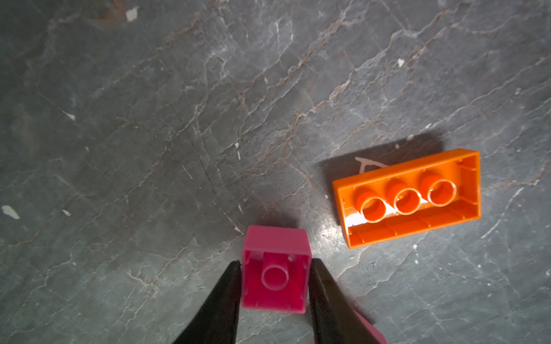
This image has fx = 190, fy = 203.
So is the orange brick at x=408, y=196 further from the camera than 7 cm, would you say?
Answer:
Yes
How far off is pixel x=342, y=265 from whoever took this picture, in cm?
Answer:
11.5 cm
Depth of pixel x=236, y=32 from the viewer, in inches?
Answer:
3.5 in
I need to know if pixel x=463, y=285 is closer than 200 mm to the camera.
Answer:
Yes
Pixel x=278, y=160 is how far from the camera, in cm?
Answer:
10.2 cm
